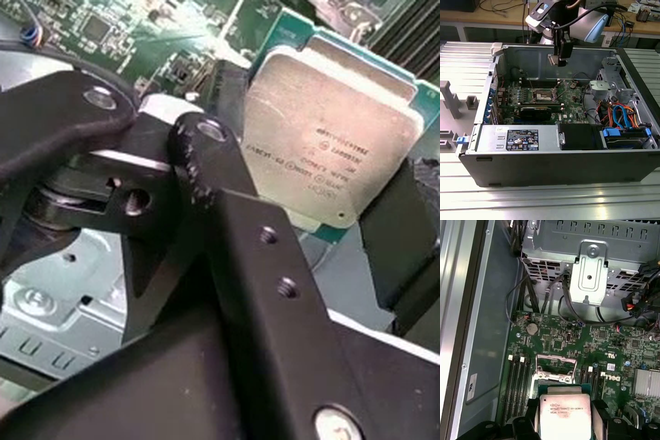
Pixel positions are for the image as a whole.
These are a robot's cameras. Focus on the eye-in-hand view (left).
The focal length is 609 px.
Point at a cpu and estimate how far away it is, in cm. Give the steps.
Pixel: (333, 138)
Opposite edges: (245, 90), (395, 171)
Apparent size = √((395 - 245)² + (171 - 90)²) = 170 px
True size ≈ 4.3 cm
Distance from the camera = focal length × true size / apparent size = 609 × 4.3 / 170 = 15.4 cm
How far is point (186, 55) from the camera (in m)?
0.314
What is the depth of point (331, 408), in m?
0.066
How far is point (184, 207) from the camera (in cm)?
10.1
